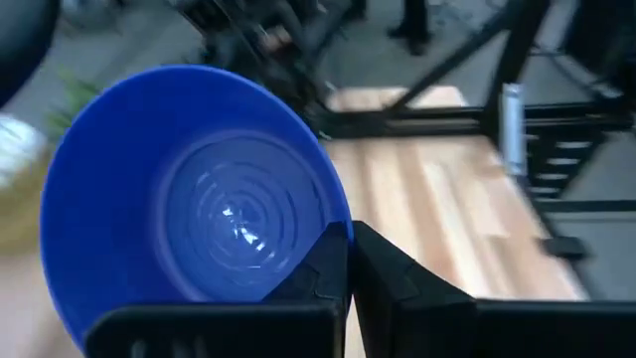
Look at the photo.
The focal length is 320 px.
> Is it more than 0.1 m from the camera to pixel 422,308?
no
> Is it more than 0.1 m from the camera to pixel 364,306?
no
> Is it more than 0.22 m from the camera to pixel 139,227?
no
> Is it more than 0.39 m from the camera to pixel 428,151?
yes
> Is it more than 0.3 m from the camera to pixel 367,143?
yes
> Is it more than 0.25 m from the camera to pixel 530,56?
yes
